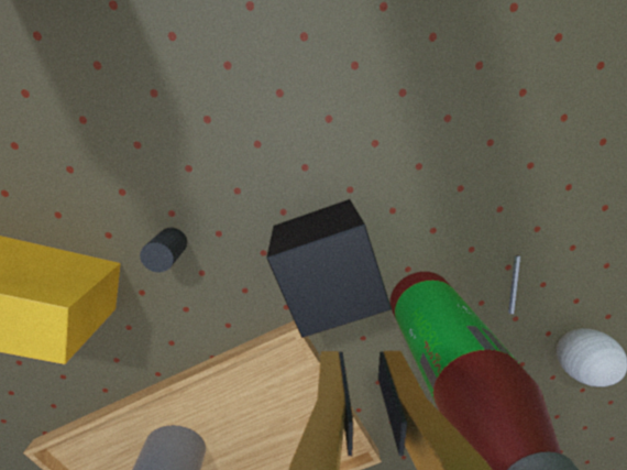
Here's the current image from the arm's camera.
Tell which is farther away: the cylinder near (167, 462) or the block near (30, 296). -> It's the cylinder.
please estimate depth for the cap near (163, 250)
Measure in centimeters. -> Looks like 21.1 centimeters.
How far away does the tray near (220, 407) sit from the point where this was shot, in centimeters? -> Estimated at 29.4 centimeters.
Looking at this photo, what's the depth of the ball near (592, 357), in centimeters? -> Its depth is about 25.2 centimeters.
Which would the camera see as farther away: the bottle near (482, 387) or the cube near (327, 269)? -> The cube is more distant.
